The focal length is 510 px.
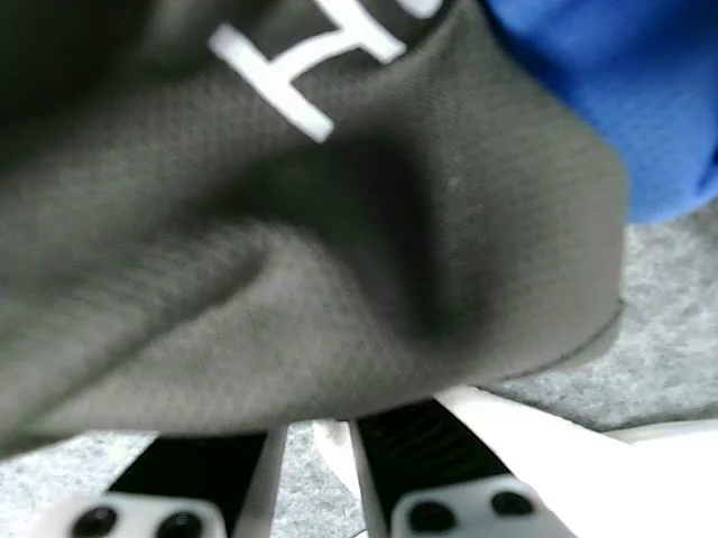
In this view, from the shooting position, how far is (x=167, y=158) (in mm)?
63

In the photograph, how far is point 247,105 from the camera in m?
0.065

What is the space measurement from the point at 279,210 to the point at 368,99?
0.020m

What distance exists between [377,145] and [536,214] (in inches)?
0.94

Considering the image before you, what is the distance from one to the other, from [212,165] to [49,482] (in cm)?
15.0

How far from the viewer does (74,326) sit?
0.194 ft

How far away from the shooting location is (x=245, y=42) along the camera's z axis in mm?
66

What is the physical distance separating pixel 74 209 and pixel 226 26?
3.0 centimetres

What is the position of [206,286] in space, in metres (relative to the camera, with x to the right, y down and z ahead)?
(-0.017, 0.003, 0.062)

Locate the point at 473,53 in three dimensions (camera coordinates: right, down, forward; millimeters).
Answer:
(18, -29, 69)

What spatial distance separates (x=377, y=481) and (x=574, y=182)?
5.3 cm

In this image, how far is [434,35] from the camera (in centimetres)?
6.8

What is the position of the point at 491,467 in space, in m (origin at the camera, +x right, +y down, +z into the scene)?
(0.023, 0.032, 0.080)

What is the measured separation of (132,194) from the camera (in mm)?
63

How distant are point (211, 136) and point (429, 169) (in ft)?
0.095

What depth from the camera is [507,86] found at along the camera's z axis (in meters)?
0.069

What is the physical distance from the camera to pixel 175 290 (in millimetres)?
61

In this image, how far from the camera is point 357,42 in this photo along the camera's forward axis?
6.7 cm
